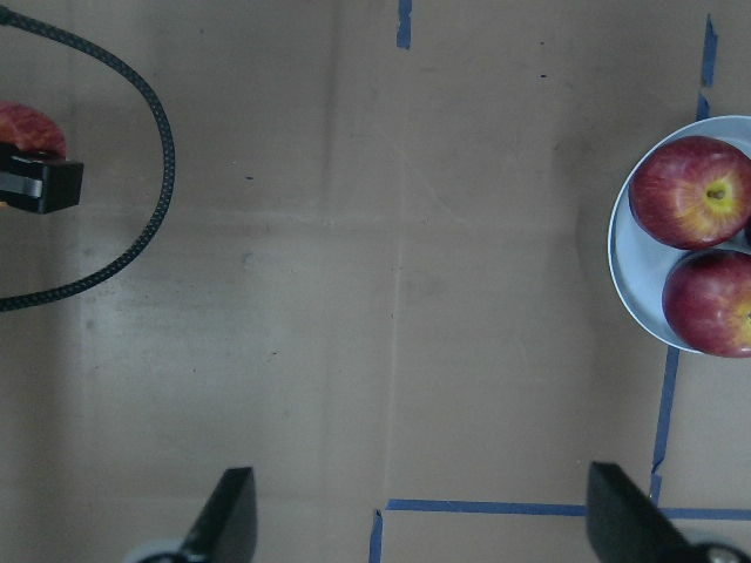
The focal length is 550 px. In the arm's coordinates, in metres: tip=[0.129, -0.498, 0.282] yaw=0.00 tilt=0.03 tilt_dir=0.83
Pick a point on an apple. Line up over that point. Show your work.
Apple: pixel (689, 192)
Going straight down, the gripper lands at: (387, 327)
Offset right in the picture ≈ 0.199 m
Offset up in the picture ≈ 0.098 m
Picture right, in the arm's axes = (cos(yaw), sin(yaw)) = (cos(0.00), sin(0.00)) = (1.000, 0.000)
Picture up, in the arm's axes = (-sin(yaw), cos(yaw)) = (0.000, 1.000)
Move = offset right * picture right + offset up * picture up = 0.199 * (1.000, 0.000) + 0.098 * (0.000, 1.000) = (0.199, 0.098) m
Goal = tip + move = (0.129, -0.498) + (0.199, 0.098) = (0.328, -0.400) m
Distance to move = sqrt(0.199^2 + 0.098^2) = 0.222 m
Lined up before moving (within 0.02 m)? 0.222 >= 0.02, so no
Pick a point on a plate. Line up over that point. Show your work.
Plate: pixel (642, 260)
Going straight down, the gripper lands at: (387, 327)
Offset right in the picture ≈ 0.201 m
Offset up in the picture ≈ 0.051 m
Picture right, in the arm's axes = (cos(yaw), sin(yaw)) = (cos(0.00), sin(0.00)) = (1.000, 0.000)
Picture up, in the arm's axes = (-sin(yaw), cos(yaw)) = (0.000, 1.000)
Move = offset right * picture right + offset up * picture up = 0.201 * (1.000, 0.000) + 0.051 * (0.000, 1.000) = (0.201, 0.051) m
Goal = tip + move = (0.129, -0.498) + (0.201, 0.051) = (0.330, -0.447) m
Distance to move = sqrt(0.201^2 + 0.051^2) = 0.207 m
Lined up before moving (within 0.02 m)? 0.207 >= 0.02, so no
